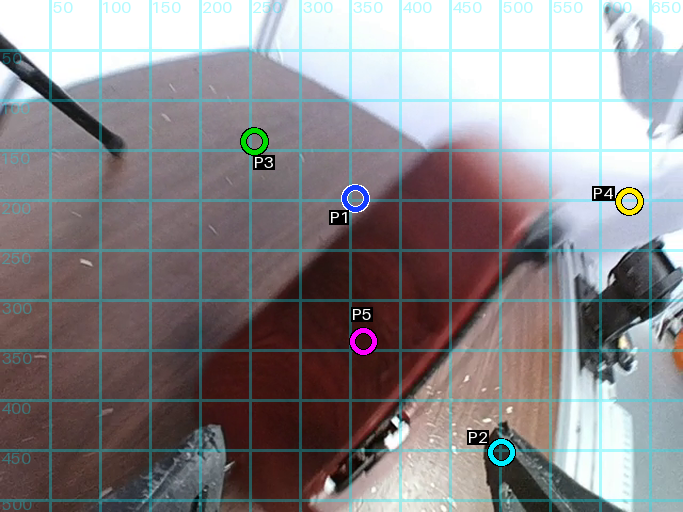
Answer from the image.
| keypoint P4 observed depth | 506 mm |
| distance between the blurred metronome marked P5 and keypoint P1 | 321 mm |
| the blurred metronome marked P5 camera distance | 88 mm |
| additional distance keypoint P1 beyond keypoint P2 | 312 mm |
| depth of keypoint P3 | 394 mm |
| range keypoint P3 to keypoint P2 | 400 mm |
